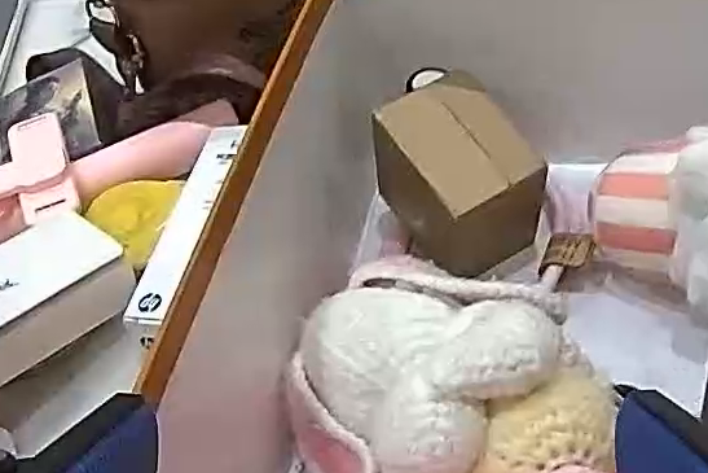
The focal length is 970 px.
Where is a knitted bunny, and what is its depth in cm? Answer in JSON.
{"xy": [439, 390], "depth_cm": 26.8}
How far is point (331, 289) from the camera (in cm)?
38.9
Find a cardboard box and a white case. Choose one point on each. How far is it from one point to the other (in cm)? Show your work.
Cardboard box: at (460, 175), depth ≈ 35.2 cm
White case: at (12, 298), depth ≈ 36.3 cm
Offset in the image plane ≈ 18.3 cm
Depth offset = 36.3 - 35.2 = 1.1 cm
Distance = sqrt(offset in the image plane^2 + depth offset^2) = sqrt(18.3^2 + 1.1^2) = 18.3 cm
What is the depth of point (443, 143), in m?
0.361
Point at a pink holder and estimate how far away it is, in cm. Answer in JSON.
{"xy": [26, 183], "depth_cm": 43.6}
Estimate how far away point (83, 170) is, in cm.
45.5
